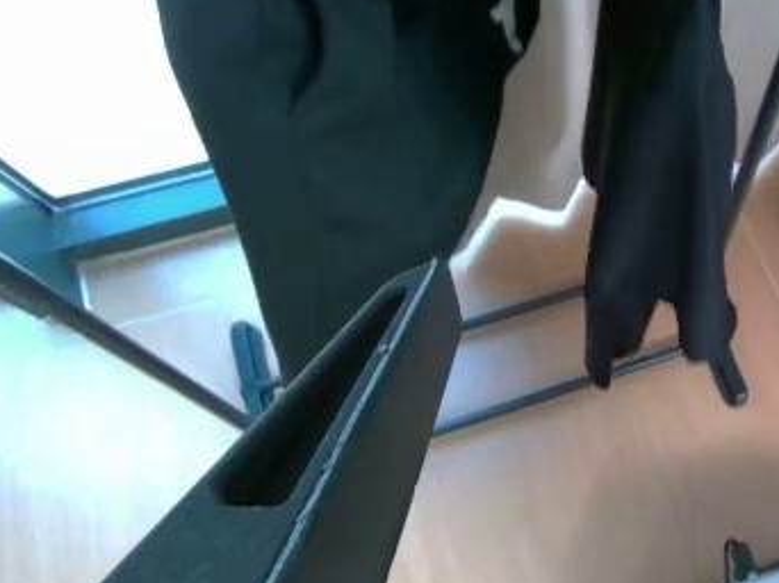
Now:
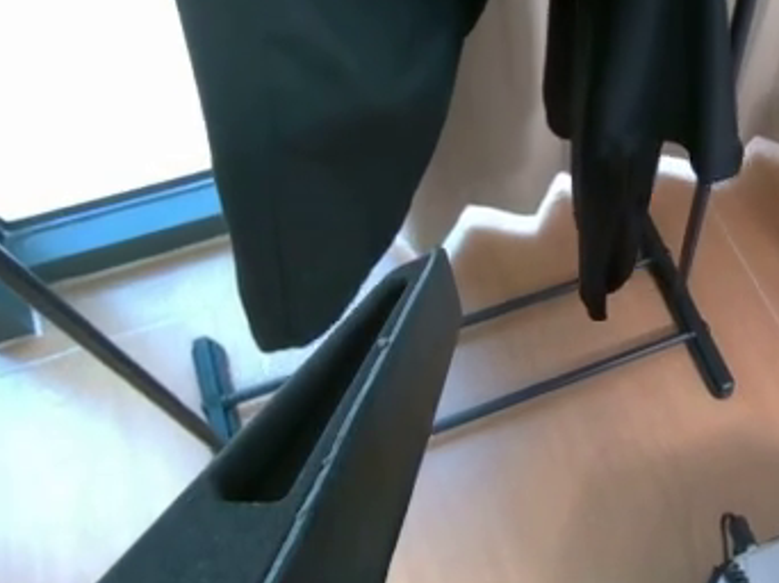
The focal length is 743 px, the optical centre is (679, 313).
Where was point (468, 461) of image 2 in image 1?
[488, 456]
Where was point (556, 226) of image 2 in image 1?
[582, 222]
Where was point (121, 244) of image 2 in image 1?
[163, 224]
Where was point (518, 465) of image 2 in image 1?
[536, 463]
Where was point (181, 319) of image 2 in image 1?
[220, 301]
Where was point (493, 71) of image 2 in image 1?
[527, 83]
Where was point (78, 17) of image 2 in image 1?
[122, 15]
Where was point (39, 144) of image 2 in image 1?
[85, 129]
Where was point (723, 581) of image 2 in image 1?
out of view
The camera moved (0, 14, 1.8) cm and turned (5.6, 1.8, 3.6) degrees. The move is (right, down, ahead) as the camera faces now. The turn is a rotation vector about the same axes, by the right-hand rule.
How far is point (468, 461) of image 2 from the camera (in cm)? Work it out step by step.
Same point in image 1: (488, 456)
Lens distortion: small
With the camera's turn undone = (488, 456) rotated by (-5.6, -1.8, -3.6) degrees = (470, 548)
Parallax in y = 548 - 461 = 87 px
Pixels from centre = 548 - 313 = 235 px
Depth = (focal length · move down - pixels from centre · move ahead) / parallax = (743 · 14 - 235 · 1.8) / 87 = (10402 - 423) / 87 = 9979 / 87 = 114.7 cm
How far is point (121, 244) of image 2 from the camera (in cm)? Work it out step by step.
Same point in image 1: (163, 224)
Lens distortion: small
With the camera's turn undone = (163, 224) rotated by (-5.6, -1.8, -3.6) degrees = (128, 330)
Parallax in y = 330 - 244 = 86 px
Pixels from centre = 330 - 313 = 17 px
Depth = (focal length · move down - pixels from centre · move ahead) / parallax = (743 · 14 - 17 · 1.8) / 86 = (10402 - 30.6) / 86 = 10371.4 / 86 = 120.6 cm
